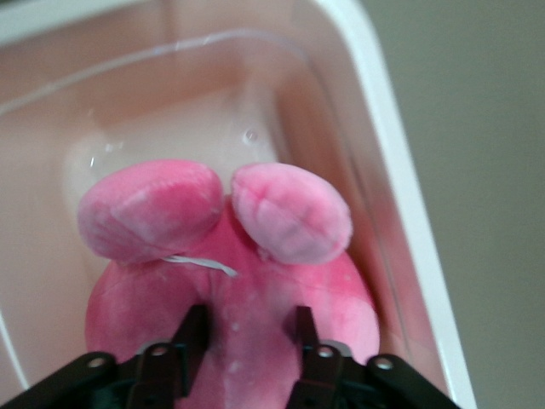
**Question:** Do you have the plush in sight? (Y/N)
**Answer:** Y.

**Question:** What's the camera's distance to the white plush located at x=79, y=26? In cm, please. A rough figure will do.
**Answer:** No white plush in view, so I can't say.

